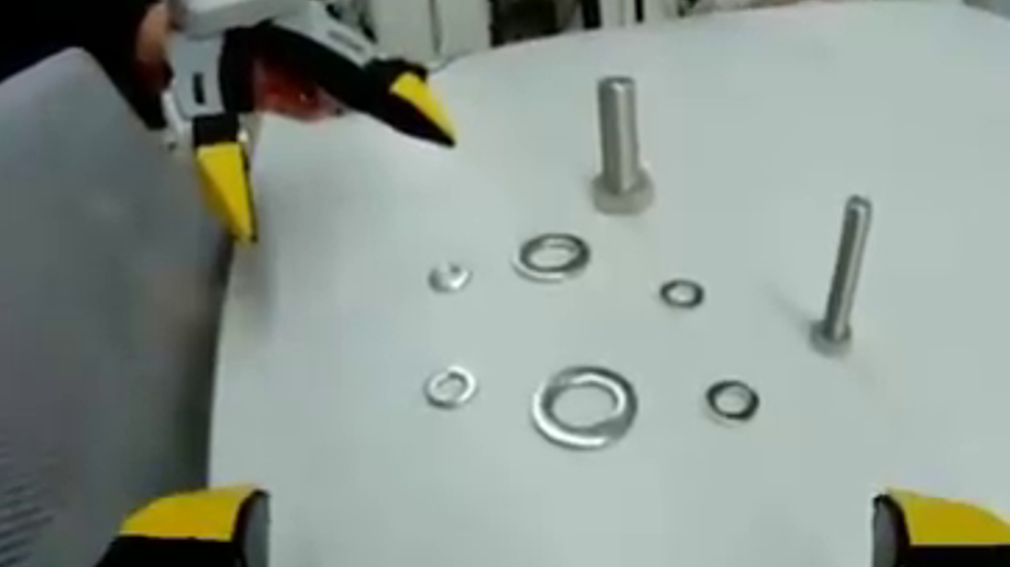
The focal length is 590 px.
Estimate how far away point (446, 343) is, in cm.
23.3
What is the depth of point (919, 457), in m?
0.156
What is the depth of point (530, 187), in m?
0.344
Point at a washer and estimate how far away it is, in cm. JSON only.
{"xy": [602, 432], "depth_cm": 18.8}
